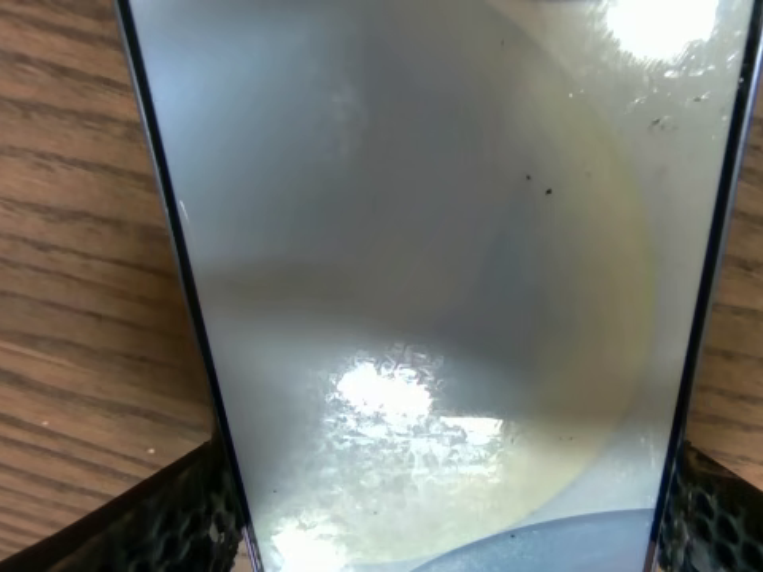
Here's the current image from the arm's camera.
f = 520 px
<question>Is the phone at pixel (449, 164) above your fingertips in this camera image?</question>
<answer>yes</answer>
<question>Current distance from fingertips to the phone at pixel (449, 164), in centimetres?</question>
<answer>5.7</answer>
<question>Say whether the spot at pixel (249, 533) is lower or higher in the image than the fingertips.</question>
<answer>lower</answer>
